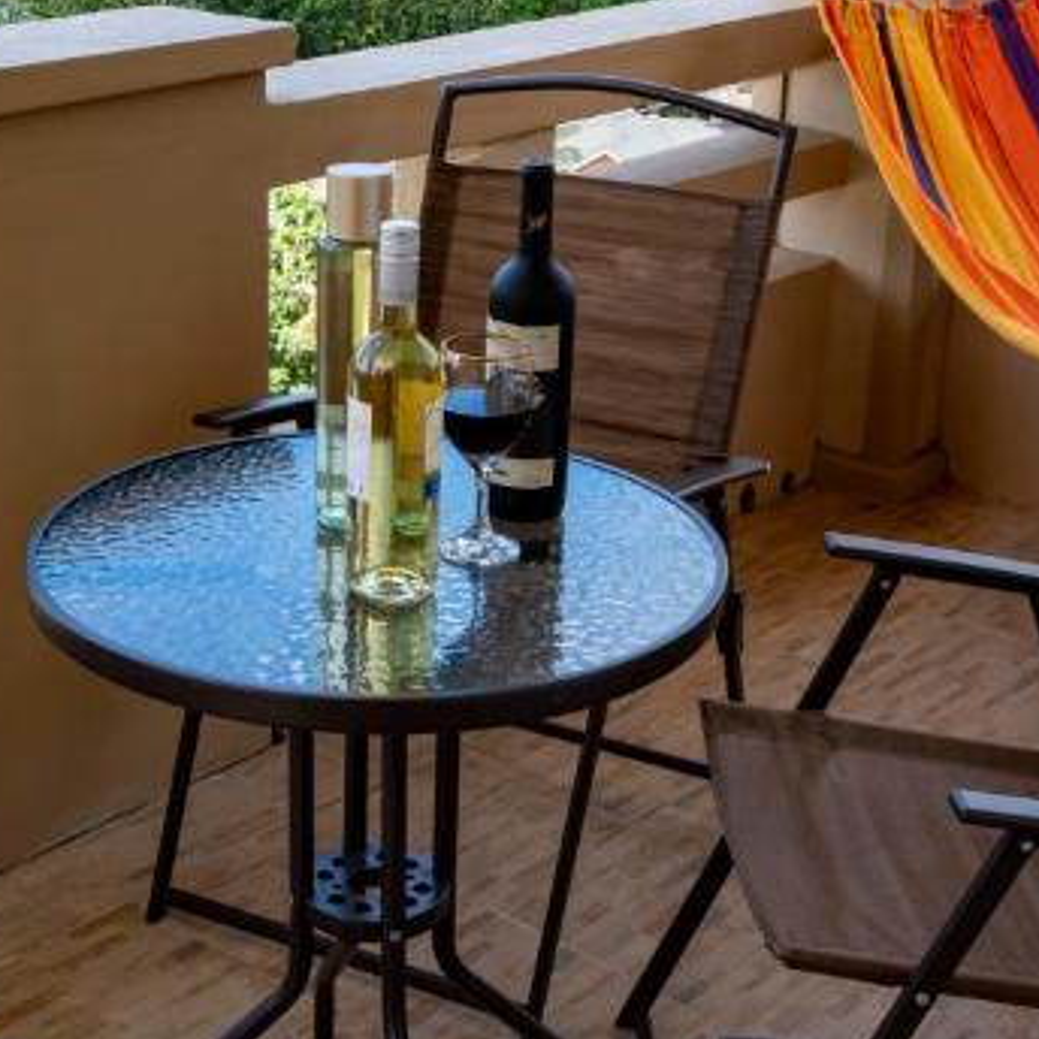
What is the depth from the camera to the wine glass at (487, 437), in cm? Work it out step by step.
Edge pixels: (492, 345), (464, 567)
Actual size across the line of sight: about 22.3 cm
Apparent size = sqrt((492 - 464)^2 + (567 - 345)^2) = 224 px
Focal length: about 2120 px
Depth = focal length * actual size / apparent size = 2120 * 22.3 / 224 = 211.1 cm
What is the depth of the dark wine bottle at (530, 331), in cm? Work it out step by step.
Edge pixels: (530, 161), (530, 549)
Actual size across the line of sight: about 37.6 cm
Apparent size = 549 - 161 = 388 px
Depth = focal length * actual size / apparent size = 2120 * 37.6 / 388 = 205.4 cm
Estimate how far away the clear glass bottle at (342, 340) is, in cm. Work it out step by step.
Edge pixels: (368, 162), (321, 533)
Actual size across the line of sight: about 37.0 cm
Apparent size = sqrt((368 - 321)^2 + (533 - 162)^2) = 374 px
Depth = focal length * actual size / apparent size = 2120 * 37.0 / 374 = 209.7 cm
